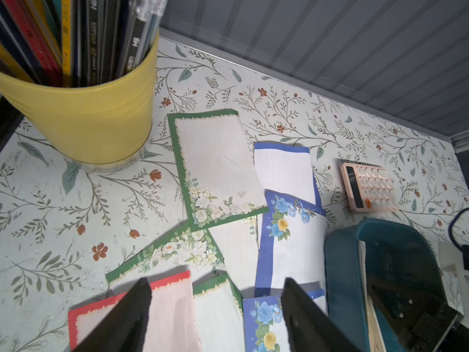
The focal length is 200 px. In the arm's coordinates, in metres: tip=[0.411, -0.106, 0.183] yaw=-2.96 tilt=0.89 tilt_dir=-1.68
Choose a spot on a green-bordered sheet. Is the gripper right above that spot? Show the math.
Green-bordered sheet: at (217, 167)
Spot straight below the gripper: (170, 269)
Offset right in the picture ≈ 0.059 m
Offset up in the picture ≈ 0.132 m
Picture right, in the arm's axes = (cos(yaw), sin(yaw)) = (cos(-2.96), sin(-2.96)) = (-0.984, -0.181)
Picture up, in the arm's axes = (-sin(yaw), cos(yaw)) = (0.181, -0.984)
Move = offset right * picture right + offset up * picture up = 0.059 * (-0.984, -0.181) + 0.132 * (0.181, -0.984) = (-0.034, -0.141) m
New position = tip + move = (0.411, -0.106) + (-0.034, -0.141) = (0.377, -0.247) m
Distance to move = sqrt((-0.034)^2 + (-0.141)^2) = 0.145 m
Lined up (within 0.02 m)? 0.145 >= 0.02, so no
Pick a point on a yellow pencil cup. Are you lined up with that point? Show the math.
Yellow pencil cup: at (86, 122)
Spot straight below the gripper: (170, 269)
Offset right in the picture ≈ -0.081 m
Offset up in the picture ≈ 0.094 m
Picture right, in the arm's axes = (cos(yaw), sin(yaw)) = (cos(-2.96), sin(-2.96)) = (-0.984, -0.181)
Picture up, in the arm's axes = (-sin(yaw), cos(yaw)) = (0.181, -0.984)
Move = offset right * picture right + offset up * picture up = -0.081 * (-0.984, -0.181) + 0.094 * (0.181, -0.984) = (0.097, -0.078) m
New position = tip + move = (0.411, -0.106) + (0.097, -0.078) = (0.508, -0.184) m
Distance to move = sqrt(0.097^2 + (-0.078)^2) = 0.124 m
Lined up (within 0.02 m)? 0.124 >= 0.02, so no
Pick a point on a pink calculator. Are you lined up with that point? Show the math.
Pink calculator: at (368, 188)
Spot straight below the gripper: (170, 269)
Offset right in the picture ≈ 0.354 m
Offset up in the picture ≈ 0.126 m
Picture right, in the arm's axes = (cos(yaw), sin(yaw)) = (cos(-2.96), sin(-2.96)) = (-0.984, -0.181)
Picture up, in the arm's axes = (-sin(yaw), cos(yaw)) = (0.181, -0.984)
Move = offset right * picture right + offset up * picture up = 0.354 * (-0.984, -0.181) + 0.126 * (0.181, -0.984) = (-0.326, -0.188) m
New position = tip + move = (0.411, -0.106) + (-0.326, -0.188) = (0.085, -0.294) m
Distance to move = sqrt((-0.326)^2 + (-0.188)^2) = 0.376 m
Lined up (within 0.02 m)? 0.376 >= 0.02, so no
